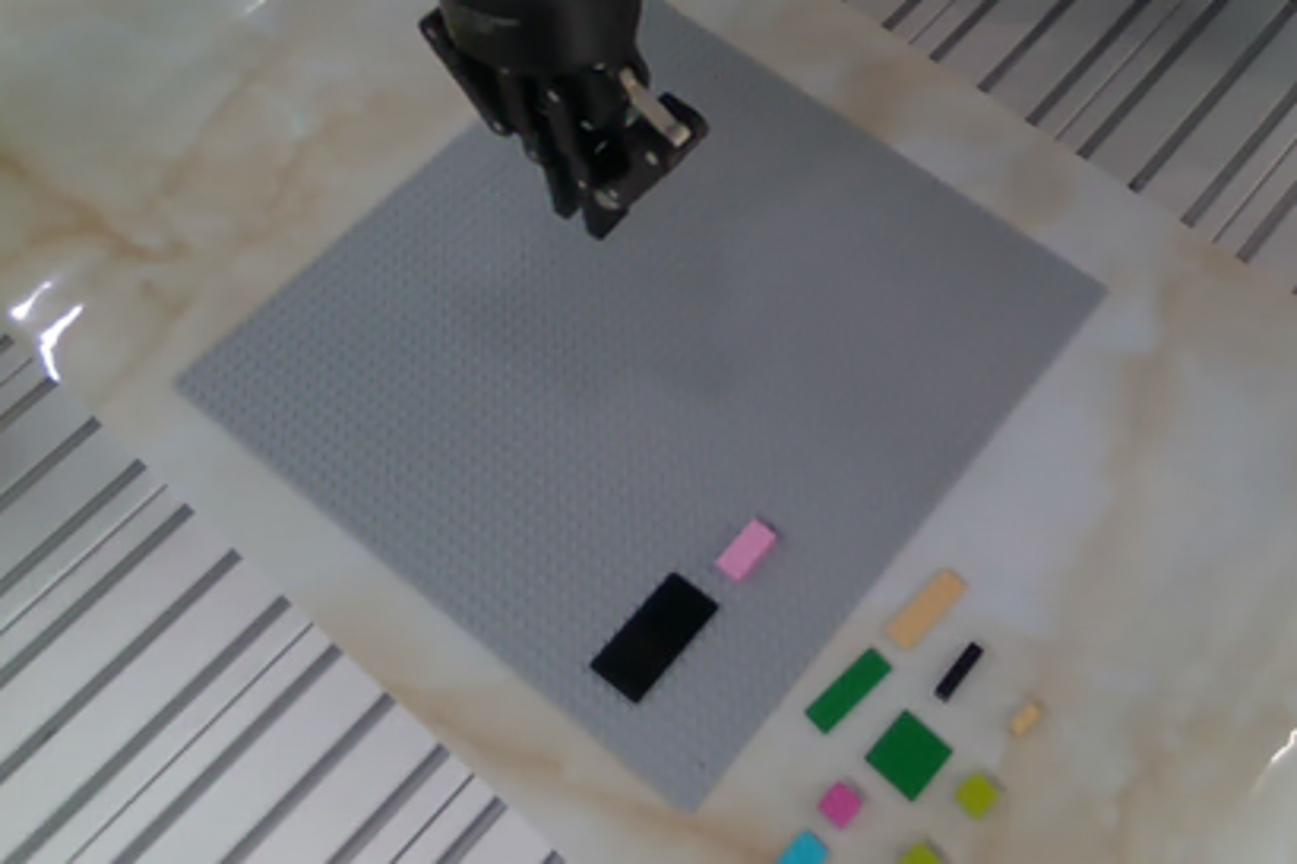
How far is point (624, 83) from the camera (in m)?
0.553
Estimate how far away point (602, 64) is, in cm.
54.1
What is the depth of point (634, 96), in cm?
55.4
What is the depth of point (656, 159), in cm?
55.7
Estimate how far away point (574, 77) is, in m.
0.555
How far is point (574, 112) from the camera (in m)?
0.568
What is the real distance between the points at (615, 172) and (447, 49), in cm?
8.5
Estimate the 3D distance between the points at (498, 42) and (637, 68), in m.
0.057
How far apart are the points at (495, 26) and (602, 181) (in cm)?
10.8
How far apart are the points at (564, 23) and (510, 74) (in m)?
0.063
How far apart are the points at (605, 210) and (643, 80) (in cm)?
8.9
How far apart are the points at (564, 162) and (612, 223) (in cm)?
3.3
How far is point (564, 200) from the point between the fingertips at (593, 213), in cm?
1.5
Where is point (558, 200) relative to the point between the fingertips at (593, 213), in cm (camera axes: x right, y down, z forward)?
-1.3, -0.5, -1.3
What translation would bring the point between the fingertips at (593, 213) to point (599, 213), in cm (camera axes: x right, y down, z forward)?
0.7, 0.1, -2.3
